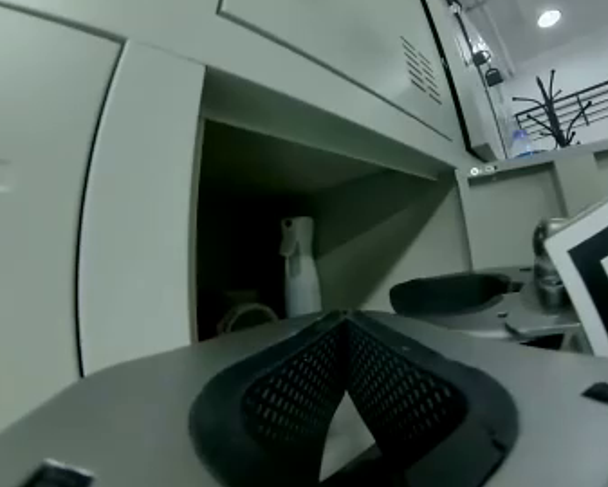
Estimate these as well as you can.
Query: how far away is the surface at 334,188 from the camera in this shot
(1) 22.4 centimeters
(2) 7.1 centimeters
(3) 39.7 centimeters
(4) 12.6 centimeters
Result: (3) 39.7 centimeters
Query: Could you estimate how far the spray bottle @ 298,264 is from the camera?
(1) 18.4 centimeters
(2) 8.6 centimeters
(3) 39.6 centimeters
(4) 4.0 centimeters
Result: (3) 39.6 centimeters
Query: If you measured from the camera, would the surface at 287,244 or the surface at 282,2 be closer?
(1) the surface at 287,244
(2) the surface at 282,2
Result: (2) the surface at 282,2
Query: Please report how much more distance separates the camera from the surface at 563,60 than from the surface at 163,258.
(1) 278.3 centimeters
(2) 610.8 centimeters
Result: (1) 278.3 centimeters
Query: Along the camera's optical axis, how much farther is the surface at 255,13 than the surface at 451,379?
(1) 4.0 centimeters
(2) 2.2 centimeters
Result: (1) 4.0 centimeters
